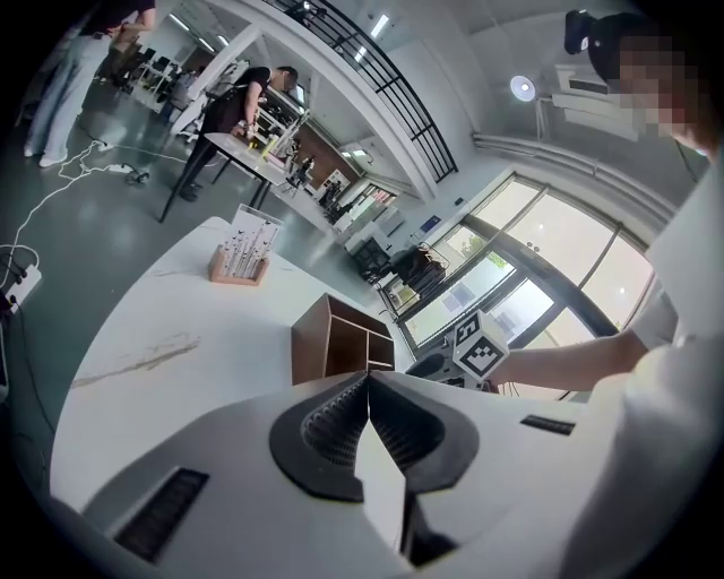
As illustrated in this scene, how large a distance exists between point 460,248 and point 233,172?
181.25 inches

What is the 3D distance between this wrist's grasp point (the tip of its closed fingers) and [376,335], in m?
0.248

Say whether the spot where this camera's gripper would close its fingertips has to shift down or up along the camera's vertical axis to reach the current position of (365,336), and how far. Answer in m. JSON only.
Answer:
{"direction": "down", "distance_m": 0.038}

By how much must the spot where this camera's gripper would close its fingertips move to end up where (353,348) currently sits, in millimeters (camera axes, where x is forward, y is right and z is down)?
(221, -29, 67)

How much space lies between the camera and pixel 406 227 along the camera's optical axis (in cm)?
397.3

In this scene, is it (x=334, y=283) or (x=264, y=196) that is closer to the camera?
(x=264, y=196)

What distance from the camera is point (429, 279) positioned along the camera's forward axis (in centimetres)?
287.9

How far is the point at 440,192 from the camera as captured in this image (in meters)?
3.725

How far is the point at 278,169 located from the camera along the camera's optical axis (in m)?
1.361

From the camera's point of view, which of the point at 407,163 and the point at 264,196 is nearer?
the point at 264,196

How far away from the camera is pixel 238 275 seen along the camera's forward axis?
0.941 feet

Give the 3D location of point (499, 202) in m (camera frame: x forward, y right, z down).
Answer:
(2.953, 2.969, -1.890)

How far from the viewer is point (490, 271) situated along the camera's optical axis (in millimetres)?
2576

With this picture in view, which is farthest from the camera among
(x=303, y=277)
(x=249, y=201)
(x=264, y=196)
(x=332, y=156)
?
(x=332, y=156)

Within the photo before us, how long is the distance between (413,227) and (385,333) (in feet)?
12.842

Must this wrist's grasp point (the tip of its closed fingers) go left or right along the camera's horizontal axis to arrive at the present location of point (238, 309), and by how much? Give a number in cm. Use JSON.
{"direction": "left", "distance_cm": 22.9}

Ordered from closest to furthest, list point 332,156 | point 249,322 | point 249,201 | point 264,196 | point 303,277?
point 249,322 < point 303,277 < point 264,196 < point 249,201 < point 332,156

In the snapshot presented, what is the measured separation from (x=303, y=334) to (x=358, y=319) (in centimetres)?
12.8

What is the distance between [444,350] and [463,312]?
2.771m

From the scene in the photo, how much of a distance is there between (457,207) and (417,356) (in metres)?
3.159

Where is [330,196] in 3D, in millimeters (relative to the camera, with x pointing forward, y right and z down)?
(5105, -1079, -3010)

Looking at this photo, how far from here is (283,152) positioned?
3.318 metres

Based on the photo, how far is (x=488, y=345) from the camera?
210 millimetres

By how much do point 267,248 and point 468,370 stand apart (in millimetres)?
414

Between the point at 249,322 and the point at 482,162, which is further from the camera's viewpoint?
the point at 482,162

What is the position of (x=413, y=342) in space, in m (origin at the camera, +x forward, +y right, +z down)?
(2.948, 0.887, 0.963)

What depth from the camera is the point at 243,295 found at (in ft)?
0.947
